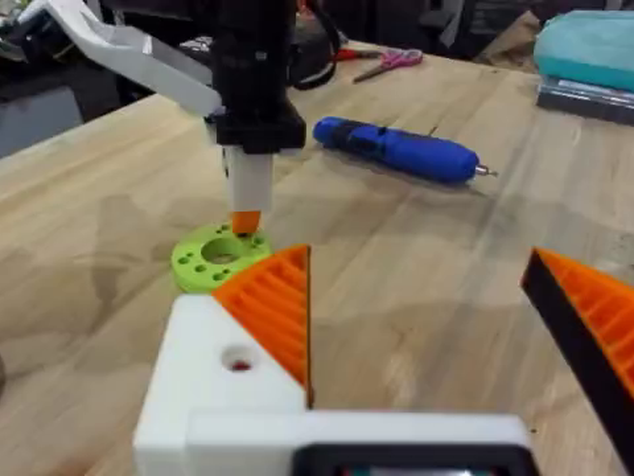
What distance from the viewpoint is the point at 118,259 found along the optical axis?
436 mm

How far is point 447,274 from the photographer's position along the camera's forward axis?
0.44 m

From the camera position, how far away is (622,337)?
164 mm

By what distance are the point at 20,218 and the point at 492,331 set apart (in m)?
0.46

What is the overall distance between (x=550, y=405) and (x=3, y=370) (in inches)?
15.15

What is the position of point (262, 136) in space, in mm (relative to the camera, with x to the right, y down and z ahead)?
(-39, -71, 338)

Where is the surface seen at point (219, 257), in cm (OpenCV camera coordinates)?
(-8.9, 1.8, 43.9)

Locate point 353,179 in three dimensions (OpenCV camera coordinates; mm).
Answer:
(42, -69, 567)

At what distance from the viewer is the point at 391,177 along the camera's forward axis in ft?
1.88

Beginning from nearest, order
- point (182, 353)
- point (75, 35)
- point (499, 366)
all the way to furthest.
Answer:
point (182, 353), point (75, 35), point (499, 366)

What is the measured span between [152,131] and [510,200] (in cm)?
46.5

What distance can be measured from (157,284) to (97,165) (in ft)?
0.79

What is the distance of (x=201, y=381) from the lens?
4.86 inches

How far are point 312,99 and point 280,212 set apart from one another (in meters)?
0.31

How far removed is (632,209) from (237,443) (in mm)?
570

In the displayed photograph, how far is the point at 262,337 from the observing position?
0.481 feet

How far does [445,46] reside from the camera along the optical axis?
1.57 meters

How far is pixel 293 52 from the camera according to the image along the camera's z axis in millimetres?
776

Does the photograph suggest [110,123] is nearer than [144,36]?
No

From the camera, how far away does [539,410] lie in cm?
33.0

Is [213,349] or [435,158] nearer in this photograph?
[213,349]

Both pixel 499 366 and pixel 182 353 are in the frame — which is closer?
pixel 182 353

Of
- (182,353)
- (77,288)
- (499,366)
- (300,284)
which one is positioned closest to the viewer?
(182,353)
